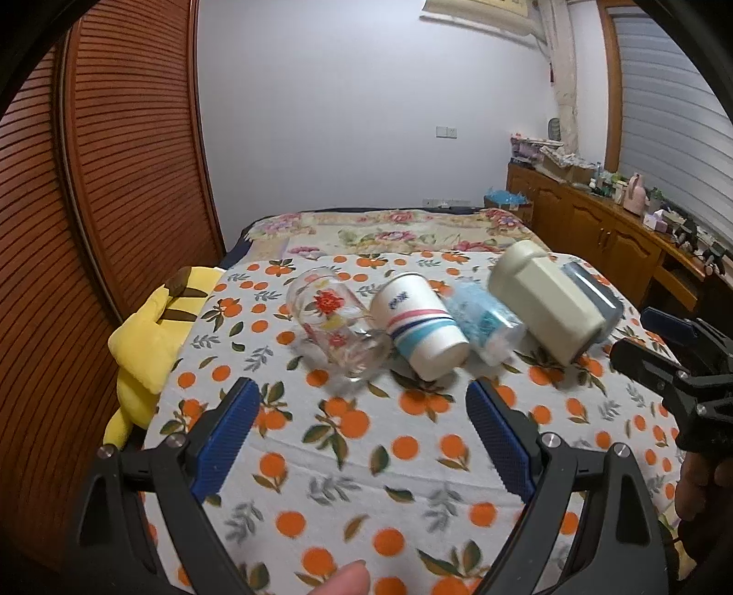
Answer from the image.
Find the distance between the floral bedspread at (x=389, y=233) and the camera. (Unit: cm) 119.9
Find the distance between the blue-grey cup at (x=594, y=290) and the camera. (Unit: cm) 26.7
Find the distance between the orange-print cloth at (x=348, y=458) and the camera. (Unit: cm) 18.6
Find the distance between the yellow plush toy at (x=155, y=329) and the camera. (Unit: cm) 39.6
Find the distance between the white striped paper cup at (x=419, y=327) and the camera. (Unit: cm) 23.1
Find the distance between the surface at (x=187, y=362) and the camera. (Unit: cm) 25.6
